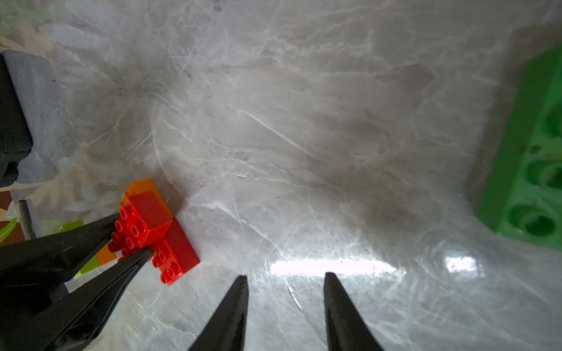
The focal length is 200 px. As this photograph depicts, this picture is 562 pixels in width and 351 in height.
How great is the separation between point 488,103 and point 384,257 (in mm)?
85

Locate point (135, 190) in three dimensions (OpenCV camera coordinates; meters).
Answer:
(-0.141, 0.015, 0.192)

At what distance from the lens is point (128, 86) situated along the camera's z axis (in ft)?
0.66

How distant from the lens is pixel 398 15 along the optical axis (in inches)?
3.72

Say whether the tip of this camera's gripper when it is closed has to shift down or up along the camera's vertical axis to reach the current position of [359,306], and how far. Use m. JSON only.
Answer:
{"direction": "down", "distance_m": 0.028}

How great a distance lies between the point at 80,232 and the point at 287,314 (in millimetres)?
169

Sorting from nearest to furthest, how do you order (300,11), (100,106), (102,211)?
(300,11) < (100,106) < (102,211)

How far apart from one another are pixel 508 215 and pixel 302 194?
0.09m

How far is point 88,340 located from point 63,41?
0.32m

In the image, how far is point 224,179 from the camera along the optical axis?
0.16 metres

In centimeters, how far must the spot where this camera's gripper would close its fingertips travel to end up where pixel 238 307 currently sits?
2.1

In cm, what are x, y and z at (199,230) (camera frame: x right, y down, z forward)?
(-7.6, 4.9, 18.6)

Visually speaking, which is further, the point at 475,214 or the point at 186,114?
the point at 186,114

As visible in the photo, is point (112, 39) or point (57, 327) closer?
point (57, 327)

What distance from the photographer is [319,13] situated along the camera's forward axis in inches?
4.34

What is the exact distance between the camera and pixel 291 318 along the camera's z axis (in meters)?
0.15

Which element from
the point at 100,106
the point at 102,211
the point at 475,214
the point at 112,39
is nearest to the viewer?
the point at 475,214

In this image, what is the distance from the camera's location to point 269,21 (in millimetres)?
124

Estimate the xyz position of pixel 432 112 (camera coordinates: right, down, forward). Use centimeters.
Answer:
(7.3, -2.8, 9.5)

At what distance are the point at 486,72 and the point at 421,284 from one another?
10.1 cm

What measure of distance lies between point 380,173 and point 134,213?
0.569 feet

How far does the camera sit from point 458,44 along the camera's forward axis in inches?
3.41

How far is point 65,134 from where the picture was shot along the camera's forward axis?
0.954 ft

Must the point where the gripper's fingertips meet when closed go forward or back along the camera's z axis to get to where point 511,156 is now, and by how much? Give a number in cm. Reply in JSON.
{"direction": "back", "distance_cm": 1.8}

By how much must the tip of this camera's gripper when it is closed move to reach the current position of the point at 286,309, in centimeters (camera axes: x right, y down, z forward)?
(0.5, 4.8, 5.9)

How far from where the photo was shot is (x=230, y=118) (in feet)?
0.49

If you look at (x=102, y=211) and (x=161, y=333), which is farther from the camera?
(x=102, y=211)
